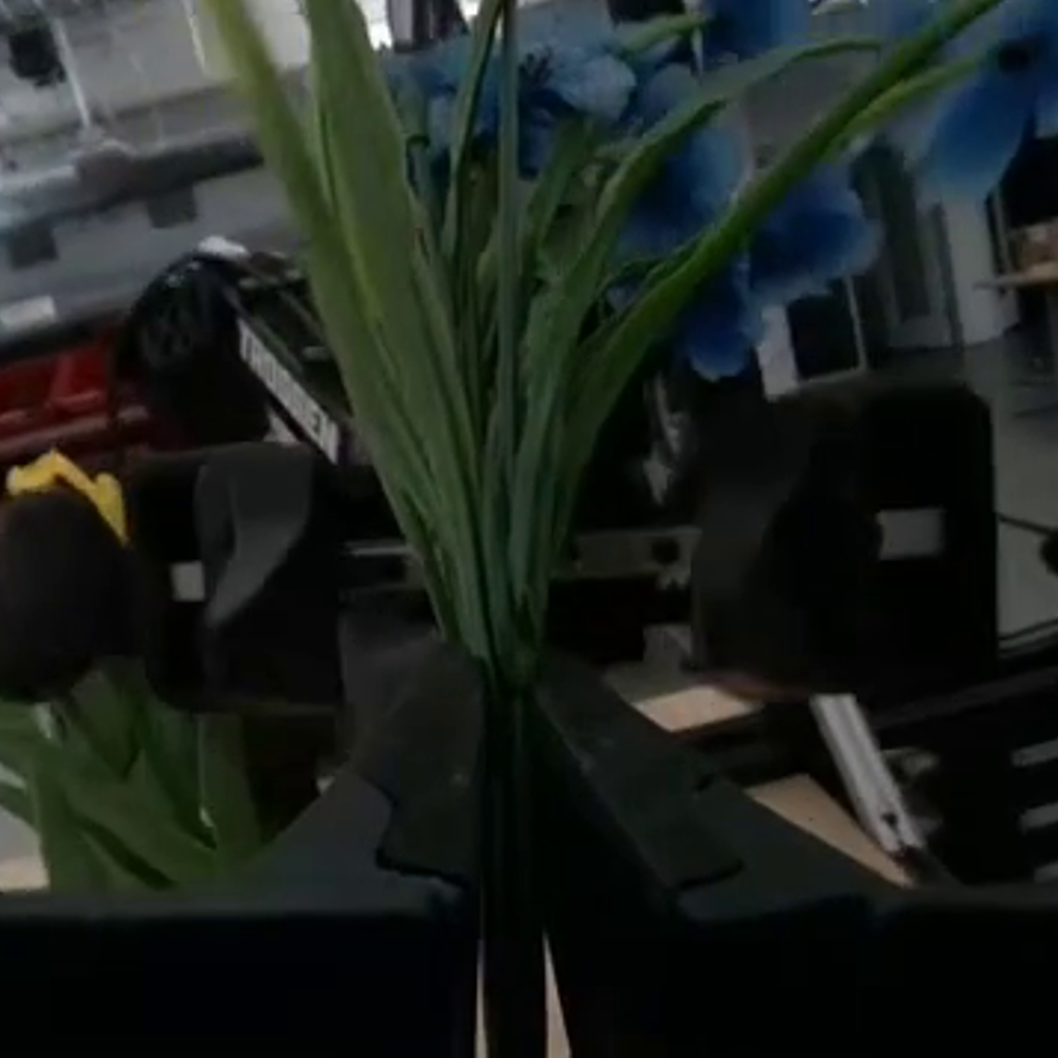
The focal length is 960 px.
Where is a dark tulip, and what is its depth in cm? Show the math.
Position in the image: (51, 582)
Edges: (44, 493), (53, 694)
Size in pixels = sqrt((53 - 44)**2 + (694 - 493)**2) = 201 px
Actual size ~ 5.3 cm
Depth = focal length * actual size / size in pixels = 960 * 5.3 / 201 = 25.3 cm
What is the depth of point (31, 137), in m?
4.196
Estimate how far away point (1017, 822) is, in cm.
63.0
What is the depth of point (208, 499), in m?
0.218
